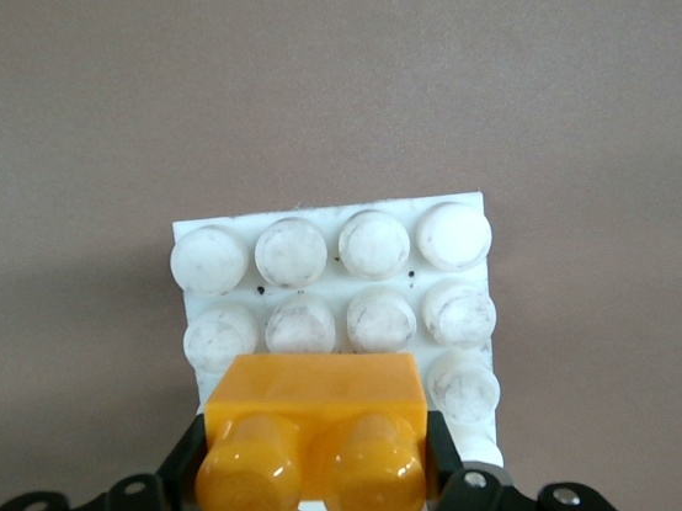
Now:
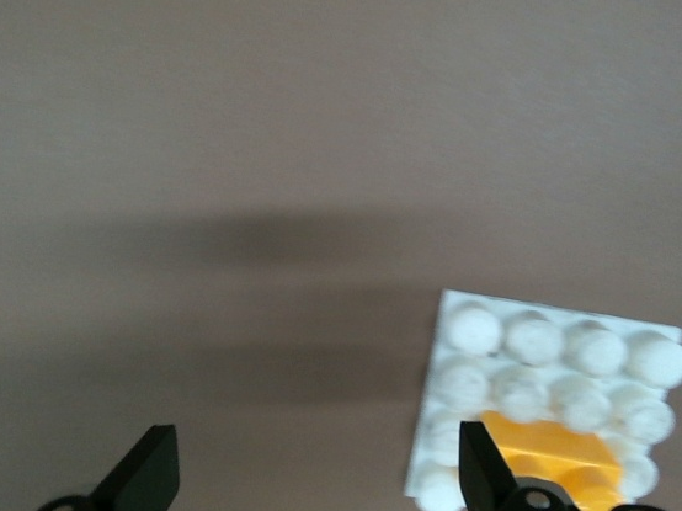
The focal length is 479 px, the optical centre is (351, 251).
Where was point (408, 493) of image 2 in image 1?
hidden
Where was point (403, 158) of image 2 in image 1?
[84, 40]
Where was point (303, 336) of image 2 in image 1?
out of view
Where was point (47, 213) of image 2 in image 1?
out of view
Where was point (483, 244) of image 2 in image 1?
[213, 144]
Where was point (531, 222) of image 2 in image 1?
[269, 106]
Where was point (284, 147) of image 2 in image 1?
out of view
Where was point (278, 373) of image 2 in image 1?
out of view
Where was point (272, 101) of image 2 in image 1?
out of view
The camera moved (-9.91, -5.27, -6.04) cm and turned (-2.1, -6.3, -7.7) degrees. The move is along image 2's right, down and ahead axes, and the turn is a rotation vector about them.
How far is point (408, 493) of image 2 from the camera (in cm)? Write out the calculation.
Match in image 1: hidden, so can't triangulate
Depth by eye ≈ 28.7 cm
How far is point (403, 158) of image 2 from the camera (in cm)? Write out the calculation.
Match in image 1: (84, 40)
Lens distortion: small
With the camera's turn undone = (84, 40) rotated by (2.1, 6.3, 7.7) degrees = (175, 0)
Parallax in x = 175 − 403 = -228 px
Pixels from centre = 175 − 351 = -176 px
Depth = (focal length × move right − pixels from centre × move ahead) ÷ parallax = (479 × (-9.91) − (-176) × (-6.04)) ÷ (-228) = (-4746.89 − 1063.04) ÷ (-228) = -5809.93 ÷ (-228) = 25.5 cm
